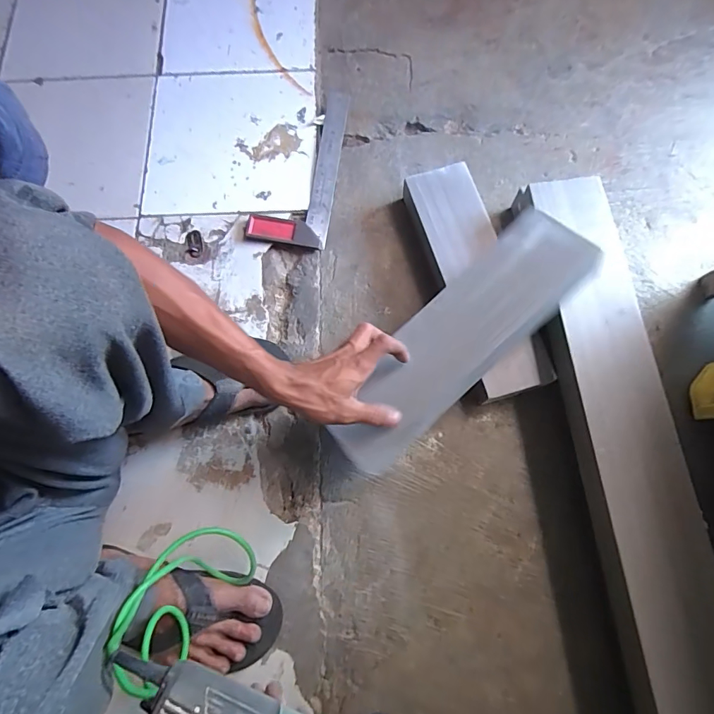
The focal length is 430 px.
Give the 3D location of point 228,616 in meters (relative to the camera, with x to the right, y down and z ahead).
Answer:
(-0.156, 0.317, 0.521)

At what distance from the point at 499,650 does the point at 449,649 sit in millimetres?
61

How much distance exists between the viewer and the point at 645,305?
0.657 meters

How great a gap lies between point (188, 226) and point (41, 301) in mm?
547

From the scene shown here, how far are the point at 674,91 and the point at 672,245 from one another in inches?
12.36

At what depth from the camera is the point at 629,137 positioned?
0.726 metres

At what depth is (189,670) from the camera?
1.183ft

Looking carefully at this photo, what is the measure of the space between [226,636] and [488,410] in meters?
0.444

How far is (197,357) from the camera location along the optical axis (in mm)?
447

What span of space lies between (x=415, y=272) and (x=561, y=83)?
459 millimetres

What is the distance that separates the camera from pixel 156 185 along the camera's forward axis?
0.719 metres

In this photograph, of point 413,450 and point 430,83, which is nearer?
point 413,450

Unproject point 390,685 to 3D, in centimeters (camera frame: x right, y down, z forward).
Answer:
(4.1, 40.5, 52.5)

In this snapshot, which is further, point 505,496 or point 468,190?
point 468,190

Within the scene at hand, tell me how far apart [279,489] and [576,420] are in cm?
40.2

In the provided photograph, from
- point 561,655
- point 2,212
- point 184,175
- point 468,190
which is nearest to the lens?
point 2,212

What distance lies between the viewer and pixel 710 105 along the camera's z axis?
0.754 meters

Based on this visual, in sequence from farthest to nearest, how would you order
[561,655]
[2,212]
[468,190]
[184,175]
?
[184,175]
[468,190]
[561,655]
[2,212]

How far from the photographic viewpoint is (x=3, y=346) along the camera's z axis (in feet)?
0.607

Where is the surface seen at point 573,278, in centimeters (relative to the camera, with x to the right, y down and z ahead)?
(25.0, -9.1, 49.3)

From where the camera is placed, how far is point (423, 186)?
0.659 meters

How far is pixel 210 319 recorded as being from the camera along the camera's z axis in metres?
0.425

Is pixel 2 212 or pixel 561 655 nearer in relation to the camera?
pixel 2 212
